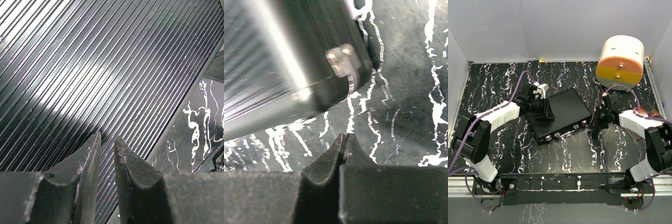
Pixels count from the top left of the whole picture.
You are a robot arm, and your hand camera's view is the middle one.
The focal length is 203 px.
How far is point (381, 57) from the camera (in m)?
0.14
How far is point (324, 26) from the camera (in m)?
0.10
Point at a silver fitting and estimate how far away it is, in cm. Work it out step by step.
Location: (342, 60)
Edge pixels: (337, 47), (357, 85)
Size in pixels = sqrt((357 - 337)^2 + (85 - 47)^2) = 43 px
Physical size: about 2.3 cm
Distance from the camera = focal length * physical size / size in pixels = 203 * 2.3 / 43 = 10.9 cm
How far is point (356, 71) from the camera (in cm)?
11.0
